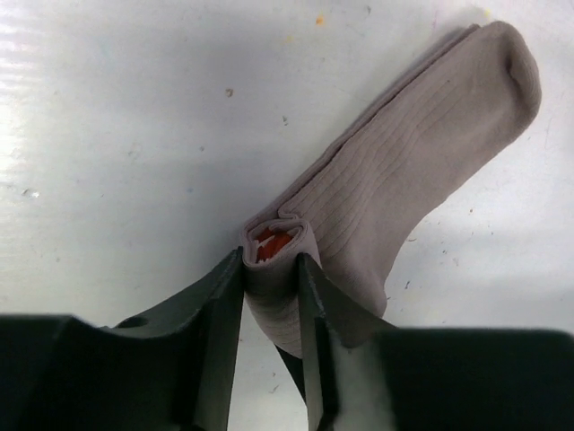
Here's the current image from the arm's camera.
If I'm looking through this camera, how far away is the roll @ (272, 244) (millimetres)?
153
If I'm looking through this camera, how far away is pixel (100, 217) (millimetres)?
128
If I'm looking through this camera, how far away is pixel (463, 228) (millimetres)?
230
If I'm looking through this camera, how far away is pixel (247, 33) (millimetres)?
122
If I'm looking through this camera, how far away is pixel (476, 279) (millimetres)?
268
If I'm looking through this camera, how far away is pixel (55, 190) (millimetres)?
118
